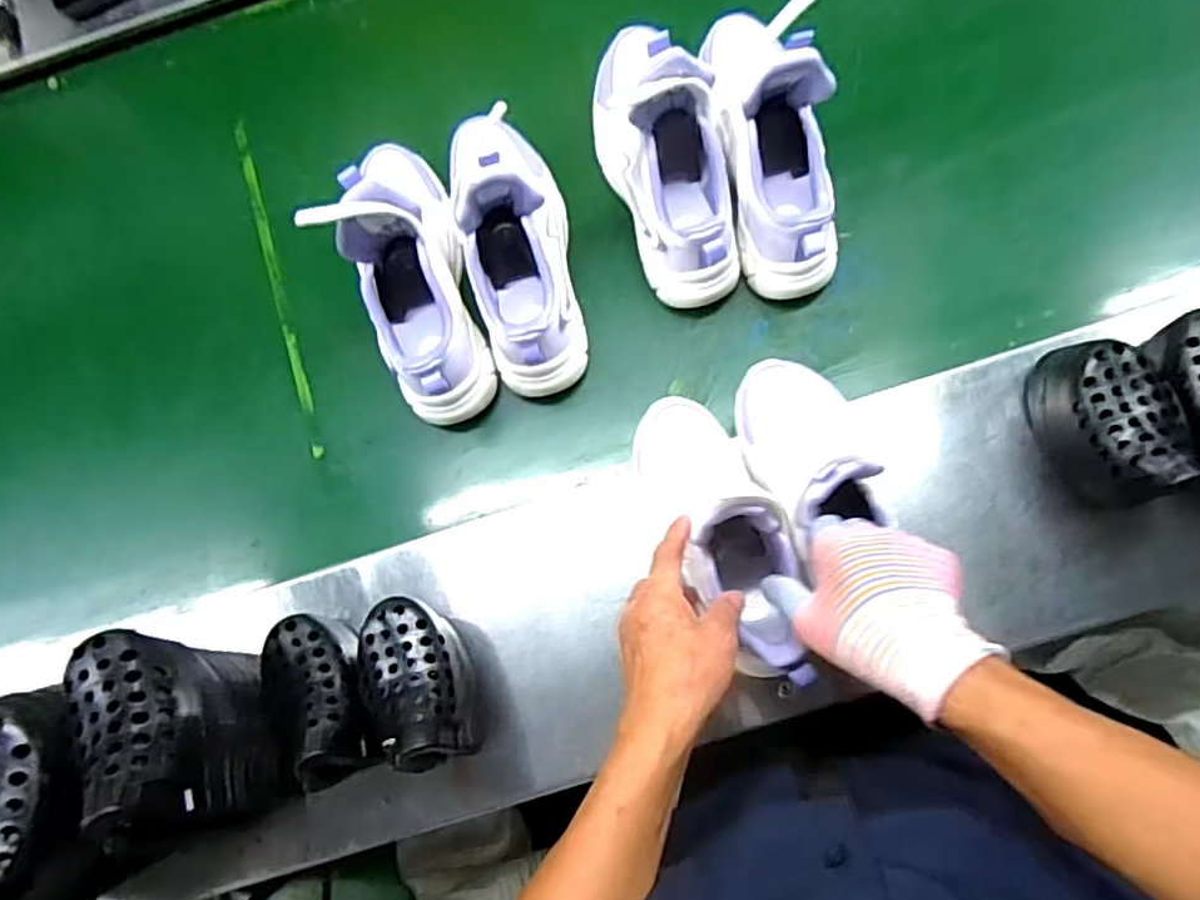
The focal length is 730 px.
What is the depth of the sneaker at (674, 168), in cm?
60.3
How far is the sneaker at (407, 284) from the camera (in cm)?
60.3
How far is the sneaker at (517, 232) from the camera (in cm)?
61.0
